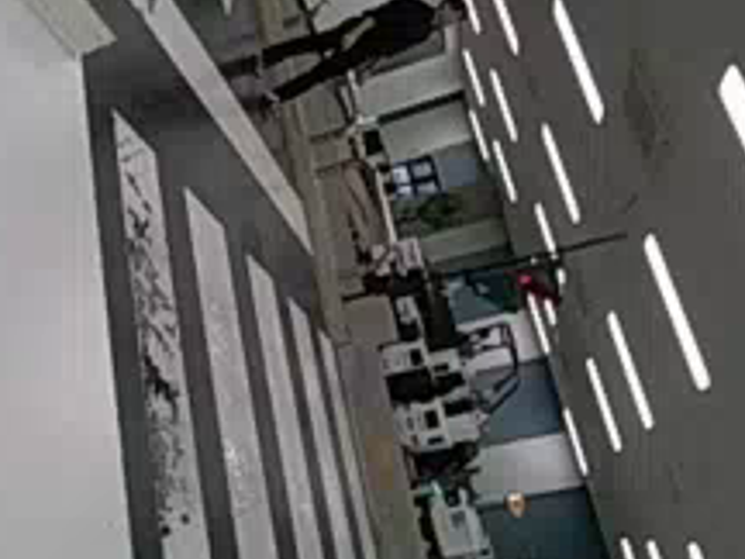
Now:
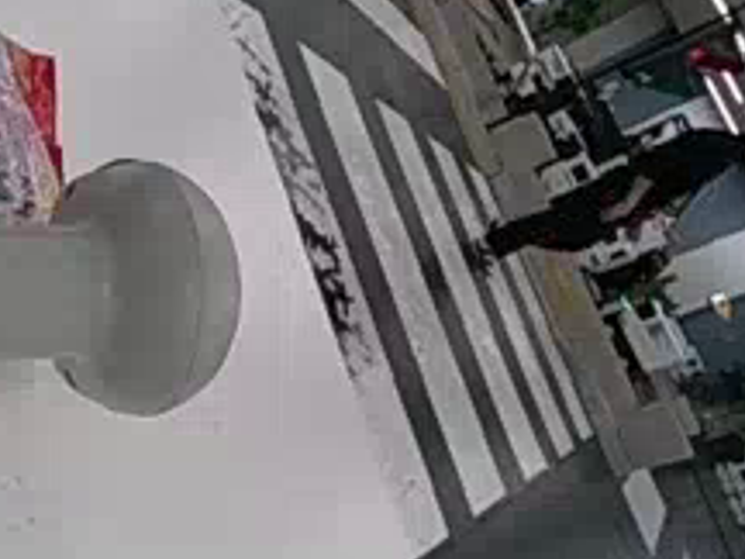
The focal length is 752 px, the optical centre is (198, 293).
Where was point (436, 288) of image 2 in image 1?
[267, 447]
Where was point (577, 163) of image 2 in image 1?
[415, 348]
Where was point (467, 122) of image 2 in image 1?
[326, 290]
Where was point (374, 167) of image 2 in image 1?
[231, 319]
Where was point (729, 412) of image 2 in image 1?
out of view
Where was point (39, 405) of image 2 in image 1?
out of view
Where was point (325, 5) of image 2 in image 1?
[218, 155]
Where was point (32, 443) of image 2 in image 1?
out of view
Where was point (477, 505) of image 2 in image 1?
out of view
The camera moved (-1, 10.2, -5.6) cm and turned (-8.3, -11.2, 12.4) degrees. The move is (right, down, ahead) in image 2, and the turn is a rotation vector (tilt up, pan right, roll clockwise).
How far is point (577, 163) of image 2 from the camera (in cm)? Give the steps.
Match in image 1: (415, 348)
Lens distortion: small
With the camera's turn undone = (415, 348) rotated by (8.3, 11.2, -12.4) degrees = (582, 170)
Parallax in y = 170 - 163 = 7 px, too small to triangulate
Depth ~ 845.7 cm
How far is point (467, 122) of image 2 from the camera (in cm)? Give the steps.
Match in image 1: (326, 290)
Lens distortion: small
With the camera's turn undone = (326, 290) rotated by (8.3, 11.2, -12.4) degrees = (470, 131)
Parallax in y = 131 - 122 = 9 px, too small to triangulate
Depth ~ 635.0 cm
